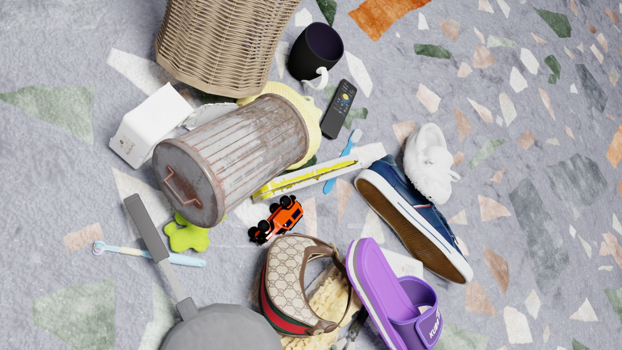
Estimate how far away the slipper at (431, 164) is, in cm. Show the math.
Opposite edges: (413, 131), (444, 203)
Actual size parallel to the image plane ≈ 15.3 cm
Size in pixels = sqrt((444 - 413)^2 + (203 - 131)^2) = 78 px
Focal length ≈ 450 px
Distance from the camera = focal length * actual size / size in pixels = 450 * 15.3 / 78 = 88.3 cm
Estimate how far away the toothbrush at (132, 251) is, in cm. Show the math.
Opposite edges: (92, 247), (205, 260)
Actual size parallel to the image plane ≈ 16.1 cm
Size in pixels = sqrt((205 - 92)^2 + (260 - 247)^2) = 114 px
Distance from the camera = focal length * actual size / size in pixels = 450 * 16.1 / 114 = 63.6 cm
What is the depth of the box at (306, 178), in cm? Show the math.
Opposite edges: (252, 194), (359, 160)
Actual size parallel to the image plane ≈ 19.4 cm
Size in pixels = sqrt((359 - 252)^2 + (194 - 160)^2) = 112 px
Distance from the camera = focal length * actual size / size in pixels = 450 * 19.4 / 112 = 77.9 cm
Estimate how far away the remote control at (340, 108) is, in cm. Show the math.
Opposite edges: (351, 83), (325, 137)
Actual size parallel to the image plane ≈ 11.9 cm
Size in pixels = sqrt((351 - 325)^2 + (137 - 83)^2) = 60 px
Distance from the camera = focal length * actual size / size in pixels = 450 * 11.9 / 60 = 89.2 cm
